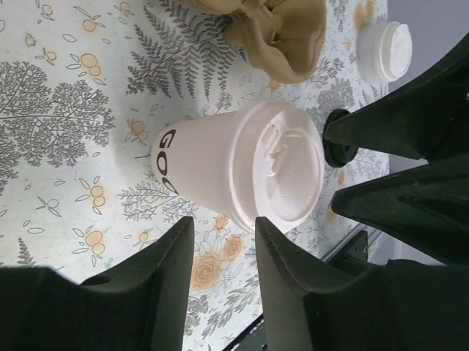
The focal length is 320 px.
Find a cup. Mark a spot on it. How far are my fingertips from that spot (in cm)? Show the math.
Where the fingertips would meet: at (225, 218), depth: about 14.9 cm
Cup: at (238, 160), depth: about 17.4 cm
Forward = object depth - fingertip depth = 17.4 - 14.9 = 2.5 cm
Right of the fingertips: about 0.7 cm
Down from the fingertips: about -2.9 cm
Straight-line distance = sqrt(forward^2 + right^2 + down^2) = sqrt(2.5^2 + 0.7^2 + (-2.9)^2) = 3.9 cm
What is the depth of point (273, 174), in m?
0.193
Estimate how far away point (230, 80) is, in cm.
32.1
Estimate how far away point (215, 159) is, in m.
0.184
